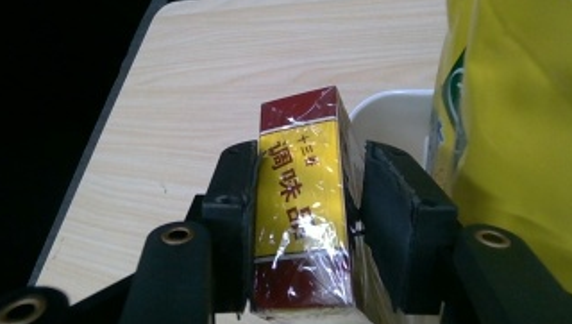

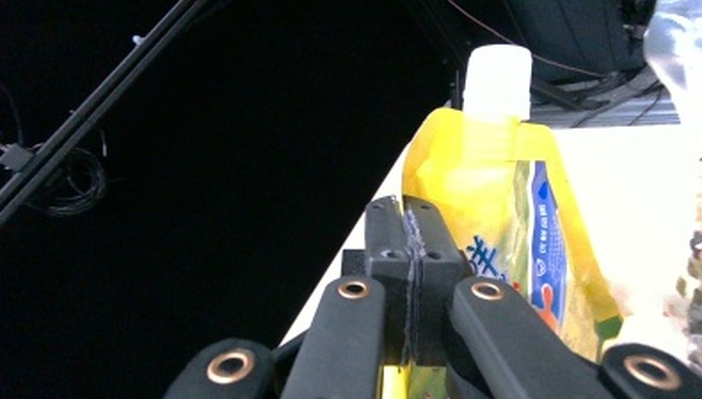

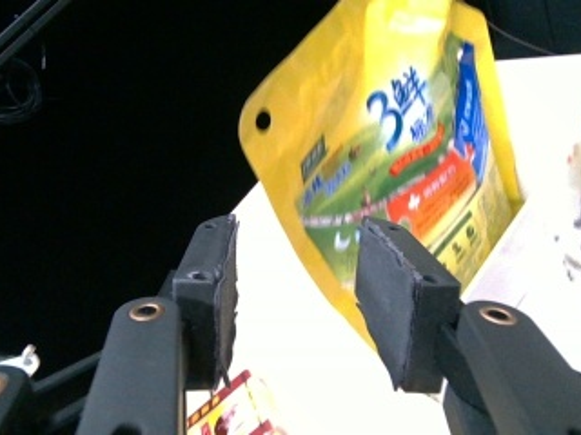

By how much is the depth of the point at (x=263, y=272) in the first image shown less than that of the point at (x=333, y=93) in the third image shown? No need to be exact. 82 mm
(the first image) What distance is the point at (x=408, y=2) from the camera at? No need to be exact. Roughly 337 mm
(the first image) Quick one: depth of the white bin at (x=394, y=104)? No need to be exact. Roughly 209 mm
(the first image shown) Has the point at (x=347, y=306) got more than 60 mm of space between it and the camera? Yes
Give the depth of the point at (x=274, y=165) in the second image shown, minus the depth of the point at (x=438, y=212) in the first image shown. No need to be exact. 999 mm
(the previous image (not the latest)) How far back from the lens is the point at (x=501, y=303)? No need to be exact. Roughly 67 mm
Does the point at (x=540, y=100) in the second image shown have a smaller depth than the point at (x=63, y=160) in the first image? No
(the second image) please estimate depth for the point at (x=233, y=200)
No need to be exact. Roughly 1023 mm
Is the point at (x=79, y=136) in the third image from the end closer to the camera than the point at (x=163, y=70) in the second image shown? No
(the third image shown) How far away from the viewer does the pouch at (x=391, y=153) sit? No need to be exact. Roughly 180 mm
